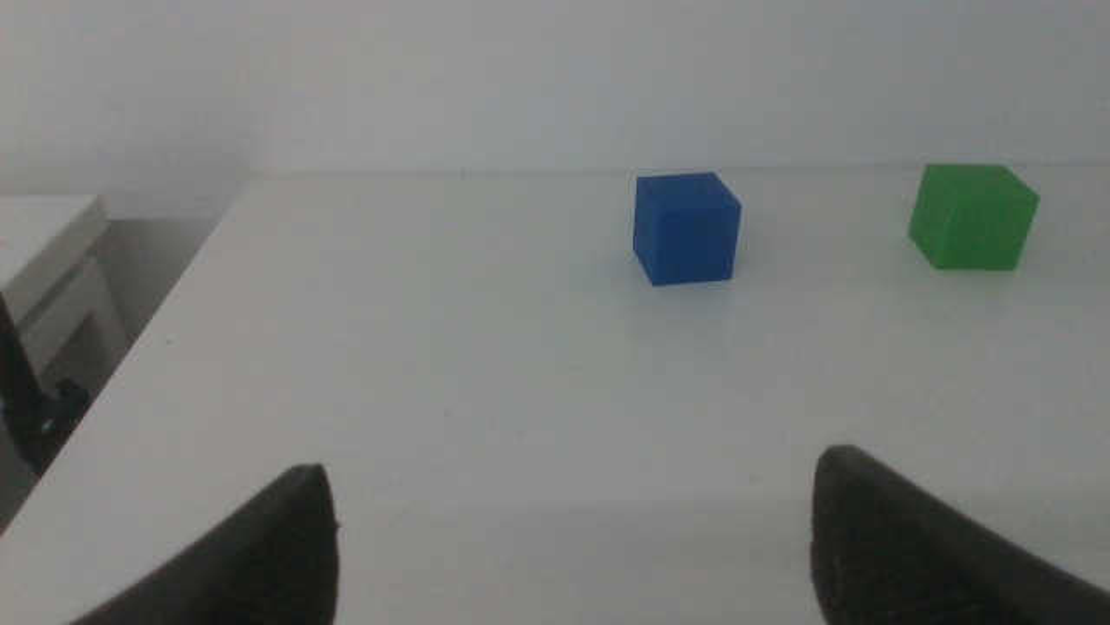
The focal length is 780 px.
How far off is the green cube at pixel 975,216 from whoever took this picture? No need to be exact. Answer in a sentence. The distance from the camera to the green cube at pixel 975,216 is 48 centimetres.
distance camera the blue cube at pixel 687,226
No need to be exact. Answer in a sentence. Seen from the camera, the blue cube at pixel 687,226 lies at a depth of 46 centimetres.
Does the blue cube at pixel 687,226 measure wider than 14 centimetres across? no
